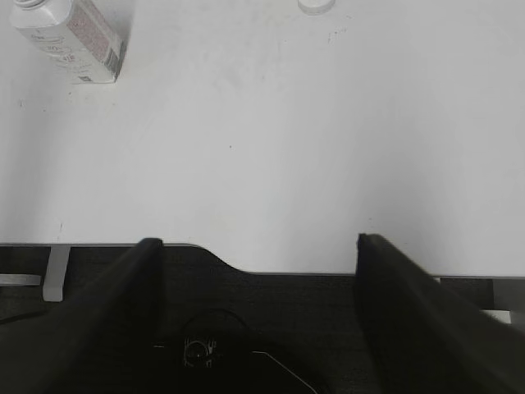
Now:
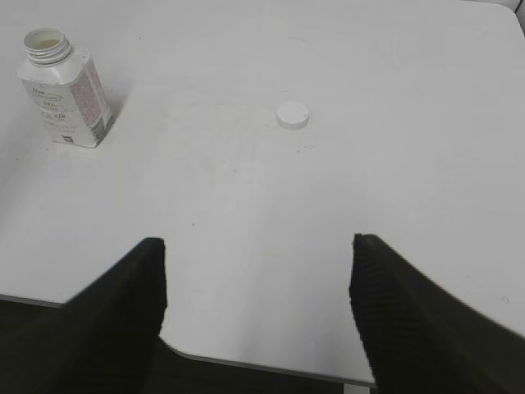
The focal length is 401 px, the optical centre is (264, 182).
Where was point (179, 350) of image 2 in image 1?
[242, 270]
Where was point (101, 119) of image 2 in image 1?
[111, 50]
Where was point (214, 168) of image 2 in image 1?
[240, 80]
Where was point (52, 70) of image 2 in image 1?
[43, 10]
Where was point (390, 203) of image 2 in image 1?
[442, 81]
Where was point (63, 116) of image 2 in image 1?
[72, 57]
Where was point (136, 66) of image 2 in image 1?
out of view
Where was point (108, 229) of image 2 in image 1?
[150, 166]
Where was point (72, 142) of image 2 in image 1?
[91, 81]
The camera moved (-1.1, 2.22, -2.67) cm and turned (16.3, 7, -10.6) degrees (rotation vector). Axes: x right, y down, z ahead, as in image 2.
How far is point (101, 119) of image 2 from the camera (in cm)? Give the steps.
Match in image 1: (111, 50)
Lens distortion: small
With the camera's turn undone = (111, 50) rotated by (-16.3, -7, 10.6) degrees = (80, 135)
Disparity in x = 80 - 101 = -21 px
Pixels from centre = 80 - 264 = -184 px
Depth = (focal length × move right - pixels from centre × move ahead) / disparity = (401 × (-1.1) - (-184) × (-2.67)) / (-21) = (-441.1 - 491.28) / (-21) = -932.38 / (-21) = 44.4 cm
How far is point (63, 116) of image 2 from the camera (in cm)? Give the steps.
Match in image 1: (72, 57)
Lens distortion: small
With the camera's turn undone = (72, 57) rotated by (-16.3, -7, 10.6) degrees = (38, 133)
Disparity in x = 38 - 63 = -25 px
Pixels from centre = 38 - 264 = -226 px
Depth = (focal length × move right - pixels from centre × move ahead) / disparity = (401 × (-1.1) - (-226) × (-2.67)) / (-25) = (-441.1 - 603.42) / (-25) = -1044.52 / (-25) = 41.8 cm
